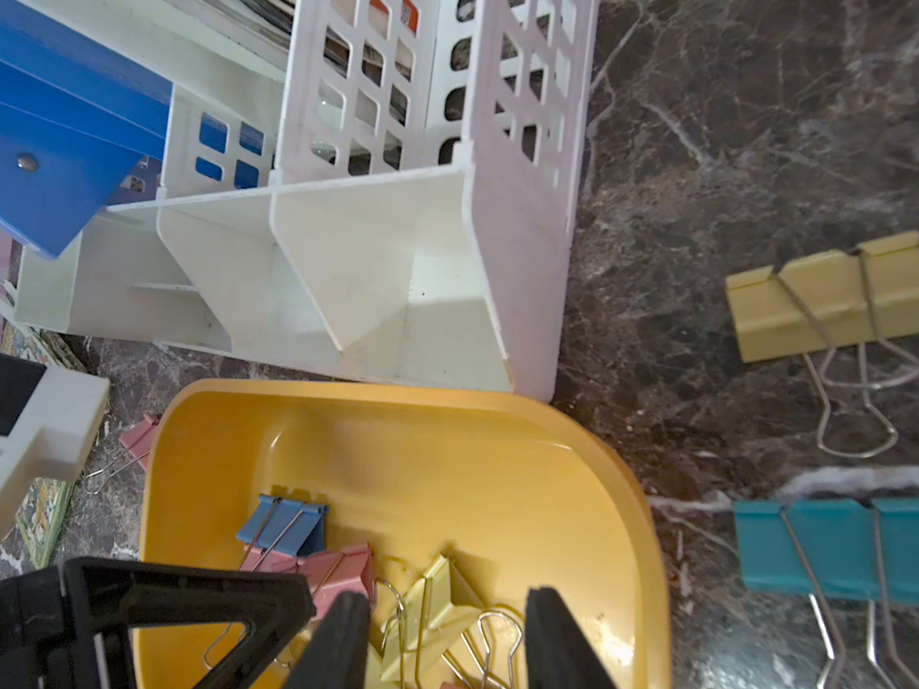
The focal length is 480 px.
<question>How far off are the gripper fingertips from the blue clip at (284,526)?</question>
<answer>Around 189 millimeters, I'd say.</answer>
